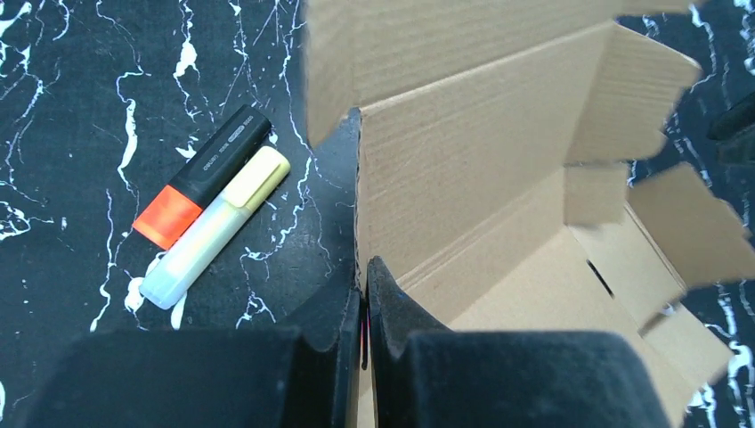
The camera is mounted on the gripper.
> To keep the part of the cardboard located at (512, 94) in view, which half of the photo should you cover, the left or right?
left
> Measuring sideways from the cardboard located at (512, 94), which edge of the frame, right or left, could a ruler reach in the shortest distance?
right
